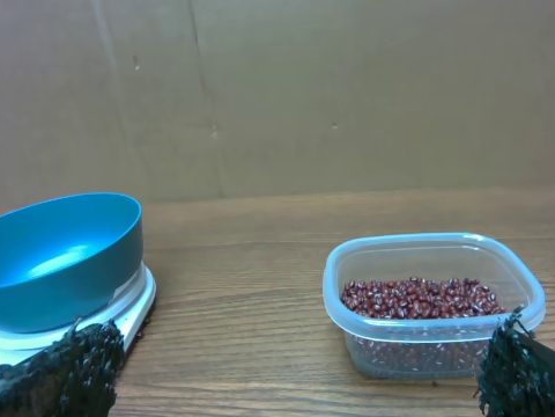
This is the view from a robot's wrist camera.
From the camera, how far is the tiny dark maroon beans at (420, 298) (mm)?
Roughly 307 millimeters.
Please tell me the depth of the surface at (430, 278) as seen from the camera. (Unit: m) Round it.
The camera is 0.34 meters from the surface at (430, 278).
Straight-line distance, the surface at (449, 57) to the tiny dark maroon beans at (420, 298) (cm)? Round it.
It's about 38 centimeters.
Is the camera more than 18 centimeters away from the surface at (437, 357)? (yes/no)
Yes.
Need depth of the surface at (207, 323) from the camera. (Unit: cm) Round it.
The camera is 37 centimeters from the surface at (207, 323).
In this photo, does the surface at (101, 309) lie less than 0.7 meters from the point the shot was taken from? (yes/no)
Yes.
